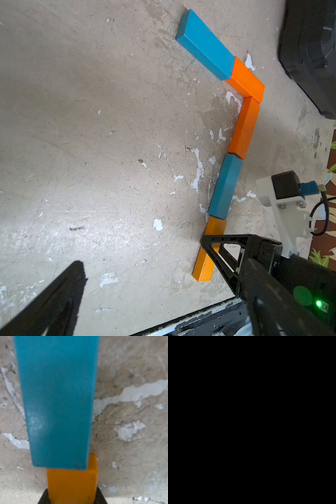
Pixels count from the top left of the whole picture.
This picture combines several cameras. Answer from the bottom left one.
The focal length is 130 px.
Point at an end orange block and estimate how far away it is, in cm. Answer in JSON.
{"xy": [72, 479], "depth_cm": 7.2}
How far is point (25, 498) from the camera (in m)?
0.106
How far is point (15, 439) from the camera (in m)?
0.081
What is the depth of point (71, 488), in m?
0.075
